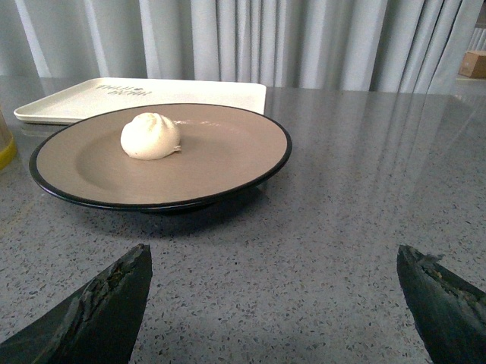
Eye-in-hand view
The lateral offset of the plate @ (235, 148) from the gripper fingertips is 17 millimetres to the left.
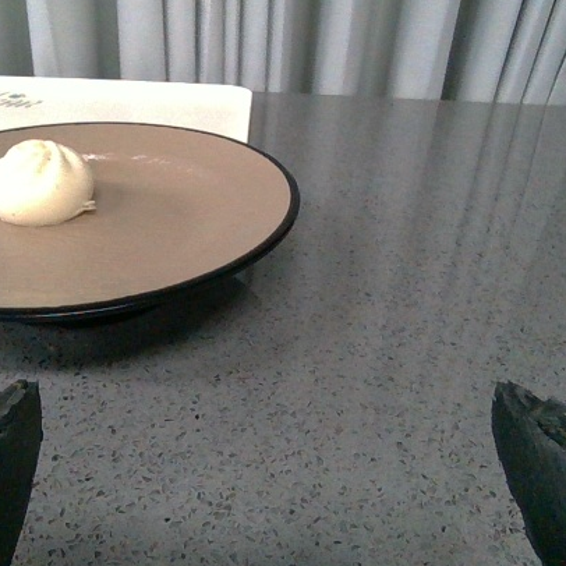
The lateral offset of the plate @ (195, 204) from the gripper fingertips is 17 millimetres to the left.
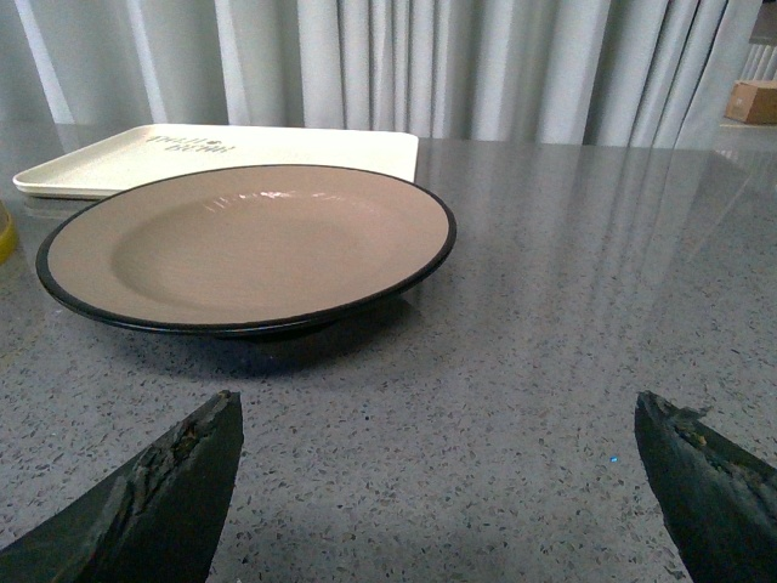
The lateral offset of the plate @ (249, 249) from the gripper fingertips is 100 millimetres to the left.
